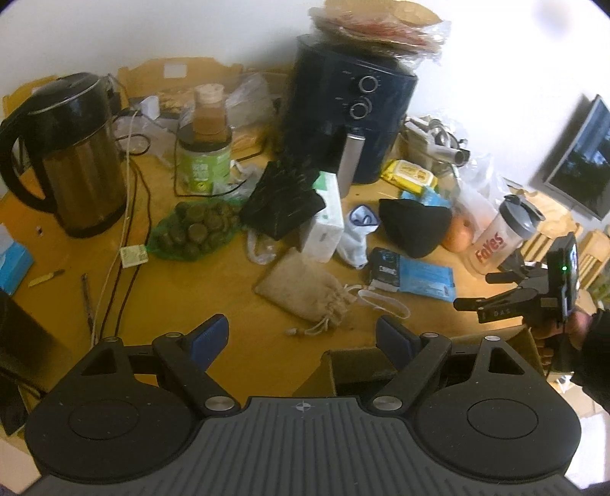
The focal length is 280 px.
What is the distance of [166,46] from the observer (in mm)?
605

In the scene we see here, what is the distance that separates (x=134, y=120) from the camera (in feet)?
1.739

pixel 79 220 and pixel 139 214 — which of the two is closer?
pixel 79 220

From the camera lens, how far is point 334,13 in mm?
330

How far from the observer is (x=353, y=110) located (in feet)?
1.459

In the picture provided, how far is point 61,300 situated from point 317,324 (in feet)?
1.328

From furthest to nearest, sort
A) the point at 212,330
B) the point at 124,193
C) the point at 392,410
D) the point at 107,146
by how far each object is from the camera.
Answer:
1. the point at 124,193
2. the point at 107,146
3. the point at 212,330
4. the point at 392,410

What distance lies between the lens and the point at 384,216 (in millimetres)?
487

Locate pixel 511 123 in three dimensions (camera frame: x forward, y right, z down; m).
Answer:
(0.799, 0.825, -0.513)

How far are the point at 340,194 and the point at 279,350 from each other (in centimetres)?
31.1

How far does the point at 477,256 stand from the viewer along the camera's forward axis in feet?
1.647

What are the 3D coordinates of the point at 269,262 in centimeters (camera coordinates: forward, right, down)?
(44.0, -5.1, 1.3)

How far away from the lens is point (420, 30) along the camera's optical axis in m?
0.331

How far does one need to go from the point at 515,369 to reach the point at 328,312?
1.077 ft

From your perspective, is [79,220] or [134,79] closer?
[79,220]

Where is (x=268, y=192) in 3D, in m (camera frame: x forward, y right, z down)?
(0.445, -0.054, -0.098)

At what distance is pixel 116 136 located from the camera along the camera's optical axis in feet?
1.714

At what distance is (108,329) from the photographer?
319mm

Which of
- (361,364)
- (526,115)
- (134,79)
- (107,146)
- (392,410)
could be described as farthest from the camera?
(526,115)

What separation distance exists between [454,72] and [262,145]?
68.3 cm

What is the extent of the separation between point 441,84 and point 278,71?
529mm

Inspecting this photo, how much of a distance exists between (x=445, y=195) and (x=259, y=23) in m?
0.694

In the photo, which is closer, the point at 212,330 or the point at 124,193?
the point at 212,330
